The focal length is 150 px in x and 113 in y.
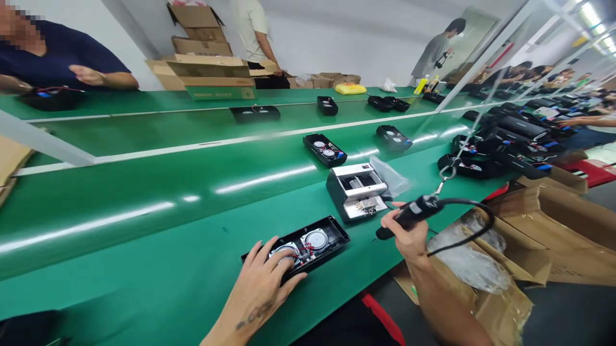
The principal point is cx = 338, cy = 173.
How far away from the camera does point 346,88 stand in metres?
1.286

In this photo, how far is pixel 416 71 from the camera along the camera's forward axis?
2549mm

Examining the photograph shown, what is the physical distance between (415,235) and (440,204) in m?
0.105

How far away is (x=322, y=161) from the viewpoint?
2.005 ft

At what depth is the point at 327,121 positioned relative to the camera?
104.3 centimetres

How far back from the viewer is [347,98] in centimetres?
126.7

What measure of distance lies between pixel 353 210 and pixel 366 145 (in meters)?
0.559

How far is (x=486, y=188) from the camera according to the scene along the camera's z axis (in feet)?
2.250

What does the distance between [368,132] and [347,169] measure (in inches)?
20.94

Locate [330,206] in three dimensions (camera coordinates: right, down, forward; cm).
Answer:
(-2.7, 14.4, 49.1)

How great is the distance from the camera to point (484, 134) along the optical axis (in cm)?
96.1

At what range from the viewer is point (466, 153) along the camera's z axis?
77.8cm

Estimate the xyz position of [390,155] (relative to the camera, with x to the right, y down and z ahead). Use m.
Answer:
(0.291, -0.123, 0.836)

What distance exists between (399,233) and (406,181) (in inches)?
7.35

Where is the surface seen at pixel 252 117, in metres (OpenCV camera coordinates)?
(-0.463, -0.395, 0.810)

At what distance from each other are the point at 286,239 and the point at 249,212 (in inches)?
6.44

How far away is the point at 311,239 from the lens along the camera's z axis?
0.378m
